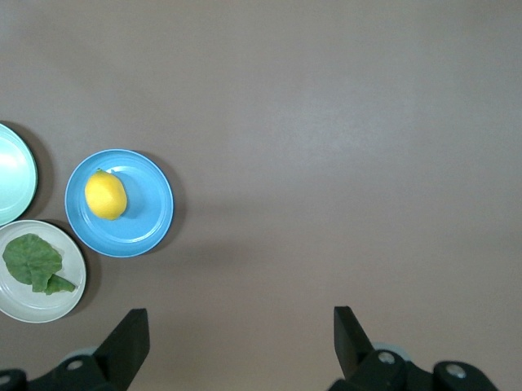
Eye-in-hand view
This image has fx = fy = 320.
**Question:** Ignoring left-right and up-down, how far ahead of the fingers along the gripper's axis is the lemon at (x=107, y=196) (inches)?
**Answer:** 14.6 inches

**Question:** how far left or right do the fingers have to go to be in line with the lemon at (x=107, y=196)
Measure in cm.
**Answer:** left by 24.8 centimetres

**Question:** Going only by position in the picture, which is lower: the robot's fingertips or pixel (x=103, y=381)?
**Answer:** pixel (x=103, y=381)

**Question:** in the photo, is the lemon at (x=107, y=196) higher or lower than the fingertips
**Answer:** higher

